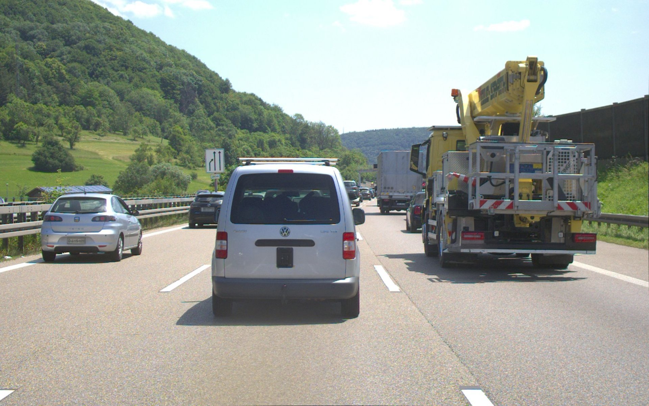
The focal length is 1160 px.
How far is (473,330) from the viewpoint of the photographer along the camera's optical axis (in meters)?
12.5

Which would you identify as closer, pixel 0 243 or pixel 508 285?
pixel 508 285

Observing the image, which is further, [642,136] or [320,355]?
[642,136]

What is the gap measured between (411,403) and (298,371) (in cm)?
165

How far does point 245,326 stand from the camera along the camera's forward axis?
12.8m

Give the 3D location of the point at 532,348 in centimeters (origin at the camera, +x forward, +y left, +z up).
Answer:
(1102, -200, -142)

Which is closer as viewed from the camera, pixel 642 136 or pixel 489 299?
pixel 489 299

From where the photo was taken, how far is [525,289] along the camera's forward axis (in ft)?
57.3

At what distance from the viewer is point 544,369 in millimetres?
9804

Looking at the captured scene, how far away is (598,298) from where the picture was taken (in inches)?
633

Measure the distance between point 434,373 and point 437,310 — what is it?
4.89 meters

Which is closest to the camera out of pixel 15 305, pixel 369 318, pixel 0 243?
pixel 369 318

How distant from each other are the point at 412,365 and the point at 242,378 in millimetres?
1616

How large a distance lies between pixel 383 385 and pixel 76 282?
34.8 ft

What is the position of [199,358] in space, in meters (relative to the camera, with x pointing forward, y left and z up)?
(10.43, 1.10, -1.43)

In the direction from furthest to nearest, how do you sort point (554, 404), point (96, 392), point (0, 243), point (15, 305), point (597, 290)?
point (0, 243), point (597, 290), point (15, 305), point (96, 392), point (554, 404)

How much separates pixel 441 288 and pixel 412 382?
866cm

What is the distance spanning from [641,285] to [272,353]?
953 cm

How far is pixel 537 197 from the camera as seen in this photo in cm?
1976

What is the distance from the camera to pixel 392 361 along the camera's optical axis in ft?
33.7

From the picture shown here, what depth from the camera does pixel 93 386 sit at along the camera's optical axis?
8.88 m

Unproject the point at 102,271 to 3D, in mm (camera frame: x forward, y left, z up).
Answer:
(20939, 3979, -1300)

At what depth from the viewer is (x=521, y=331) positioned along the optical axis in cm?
1235
